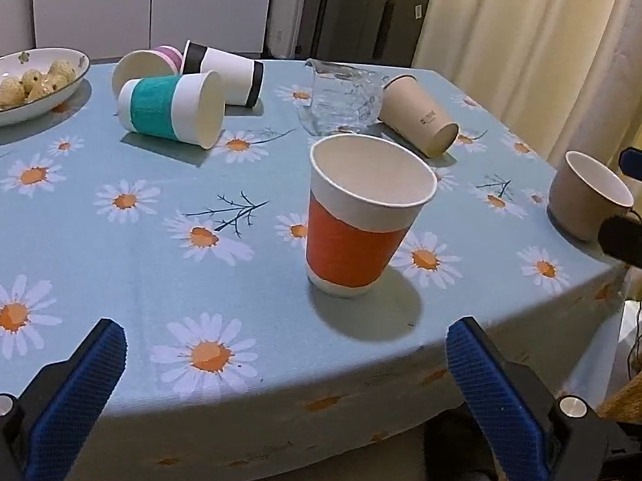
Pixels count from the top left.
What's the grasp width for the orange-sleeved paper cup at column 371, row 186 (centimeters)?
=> 6.2 cm.
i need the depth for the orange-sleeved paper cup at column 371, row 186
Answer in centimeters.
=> 26.1 cm.
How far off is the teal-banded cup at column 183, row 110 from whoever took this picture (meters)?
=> 0.336 m.
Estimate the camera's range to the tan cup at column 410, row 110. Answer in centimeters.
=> 42.3 cm.
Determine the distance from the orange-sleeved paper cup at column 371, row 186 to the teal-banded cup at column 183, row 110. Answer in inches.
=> 7.1 in.
